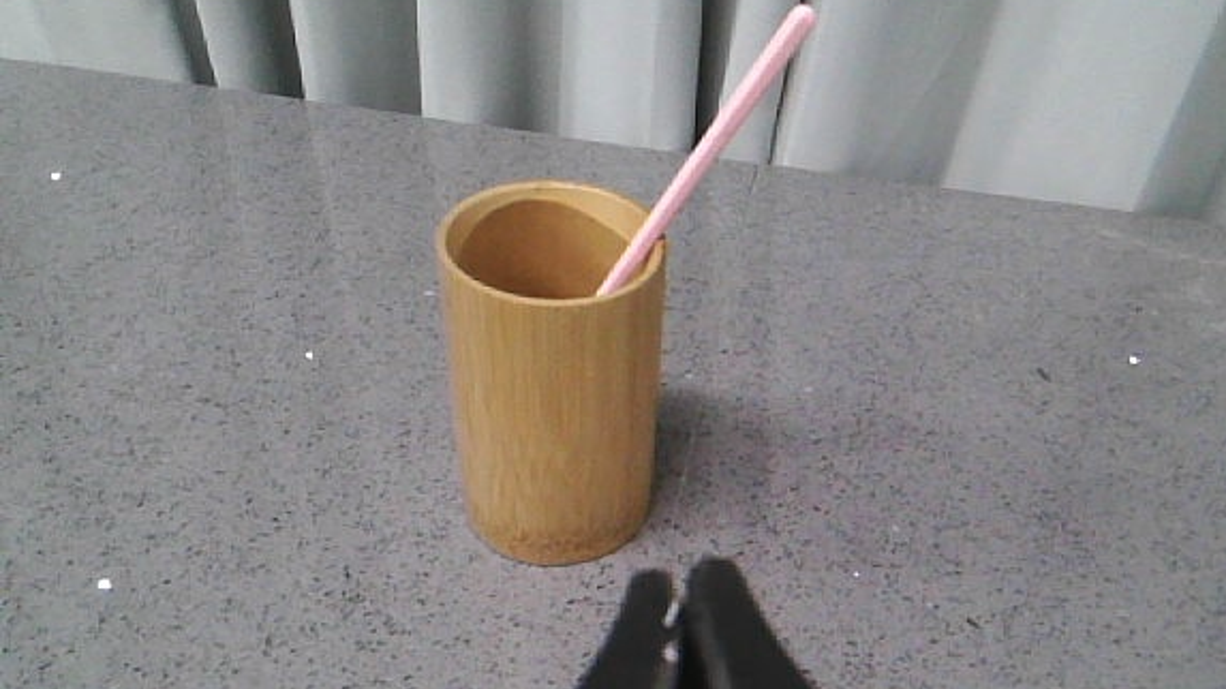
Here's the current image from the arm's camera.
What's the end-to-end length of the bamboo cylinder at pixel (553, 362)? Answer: About 0.15 metres
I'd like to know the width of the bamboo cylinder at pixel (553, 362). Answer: About 0.07 metres
